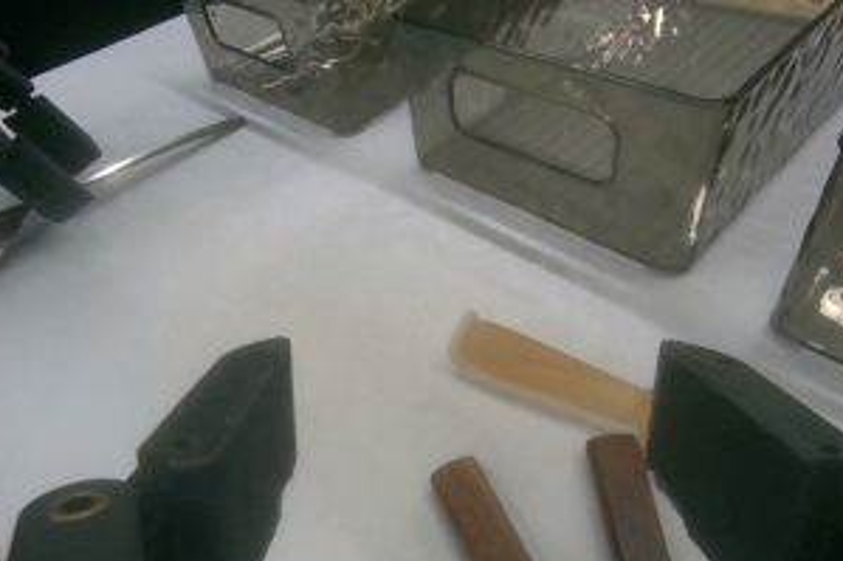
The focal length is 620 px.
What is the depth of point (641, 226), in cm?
24.2
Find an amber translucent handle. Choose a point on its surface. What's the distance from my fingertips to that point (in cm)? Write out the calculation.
Where the fingertips would meet: at (465, 374), depth ≈ 11.2 cm
Amber translucent handle: at (497, 353), depth ≈ 21.7 cm
Forward = object depth - fingertip depth = 21.7 - 11.2 = 10.5 cm
Right of the fingertips ≈ 2.0 cm
Down from the fingertips ≈ -0.1 cm
Straight-line distance = √(forward² + right² + down²) = √(10.5² + 2.0² + (-0.1)²) = 10.7 cm
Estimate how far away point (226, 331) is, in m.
0.260
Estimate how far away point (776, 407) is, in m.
0.076
